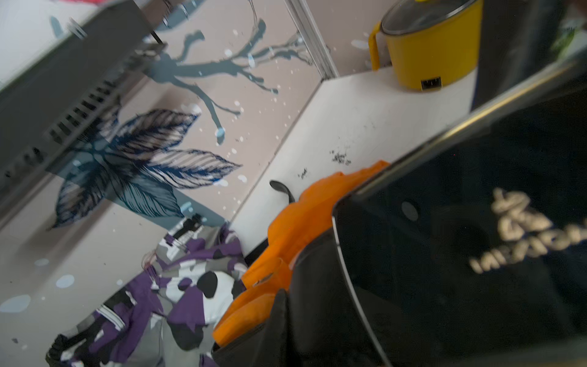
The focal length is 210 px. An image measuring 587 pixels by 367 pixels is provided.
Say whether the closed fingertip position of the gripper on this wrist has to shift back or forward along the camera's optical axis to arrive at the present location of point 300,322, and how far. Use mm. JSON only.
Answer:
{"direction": "back", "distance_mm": 30}

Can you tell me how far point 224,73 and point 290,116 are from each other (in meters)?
0.23

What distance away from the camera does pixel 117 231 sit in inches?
16.88

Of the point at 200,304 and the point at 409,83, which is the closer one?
the point at 200,304

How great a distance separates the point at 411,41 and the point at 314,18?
1.226 ft

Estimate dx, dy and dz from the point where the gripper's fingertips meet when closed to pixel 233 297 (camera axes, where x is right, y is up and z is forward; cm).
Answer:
(-8.4, -10.8, 20.1)

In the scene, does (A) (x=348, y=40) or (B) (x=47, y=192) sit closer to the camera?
(B) (x=47, y=192)

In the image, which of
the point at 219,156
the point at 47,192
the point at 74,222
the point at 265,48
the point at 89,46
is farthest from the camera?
the point at 265,48

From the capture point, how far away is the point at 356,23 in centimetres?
55.4

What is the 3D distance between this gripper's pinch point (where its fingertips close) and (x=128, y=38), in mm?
357

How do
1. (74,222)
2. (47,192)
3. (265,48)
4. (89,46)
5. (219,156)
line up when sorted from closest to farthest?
1. (89,46)
2. (47,192)
3. (74,222)
4. (219,156)
5. (265,48)

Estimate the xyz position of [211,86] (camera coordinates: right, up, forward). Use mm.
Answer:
(-198, 215, 509)

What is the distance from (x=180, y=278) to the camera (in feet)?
1.19

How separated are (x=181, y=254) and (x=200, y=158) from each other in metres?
0.21

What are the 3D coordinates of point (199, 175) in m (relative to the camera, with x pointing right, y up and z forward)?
(-0.234, 0.010, 0.521)

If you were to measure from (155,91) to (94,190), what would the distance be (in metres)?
0.22

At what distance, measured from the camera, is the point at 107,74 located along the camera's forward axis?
264mm

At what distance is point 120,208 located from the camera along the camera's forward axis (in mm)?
428

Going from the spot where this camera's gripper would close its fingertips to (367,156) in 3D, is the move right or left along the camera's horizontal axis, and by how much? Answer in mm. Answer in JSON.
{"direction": "right", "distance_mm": 149}

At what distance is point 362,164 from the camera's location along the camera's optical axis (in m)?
0.41

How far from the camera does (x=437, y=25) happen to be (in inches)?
12.53

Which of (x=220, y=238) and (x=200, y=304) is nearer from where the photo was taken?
(x=200, y=304)

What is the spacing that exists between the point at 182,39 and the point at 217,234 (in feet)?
1.35

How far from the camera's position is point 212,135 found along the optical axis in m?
0.53

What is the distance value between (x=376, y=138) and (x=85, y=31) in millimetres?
522

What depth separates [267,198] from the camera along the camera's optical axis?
516 millimetres

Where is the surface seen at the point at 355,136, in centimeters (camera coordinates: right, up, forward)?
(14.1, 9.0, 46.2)
